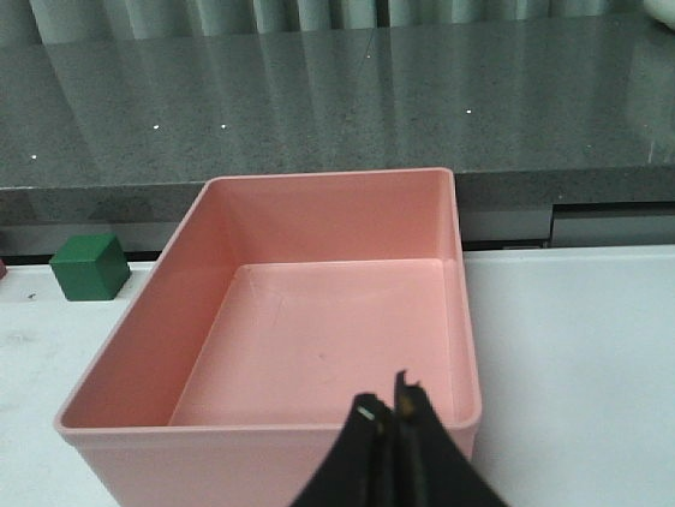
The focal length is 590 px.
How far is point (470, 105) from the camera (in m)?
0.74
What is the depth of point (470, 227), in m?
0.63
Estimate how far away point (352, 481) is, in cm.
8.1
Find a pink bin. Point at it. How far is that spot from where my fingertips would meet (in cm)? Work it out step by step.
Where the fingertips would meet: at (395, 436), depth ≈ 11.7 cm
Pink bin: at (270, 481), depth ≈ 35.2 cm
Ahead = object depth − fingertip depth = 35.2 − 11.7 = 23.5 cm
Right of the fingertips ≈ -6.8 cm
Down from the fingertips ≈ 9.0 cm
Total distance = √(ahead² + right² + down²) = √(23.5² + (-6.8)² + 9.0²) = 26.1 cm
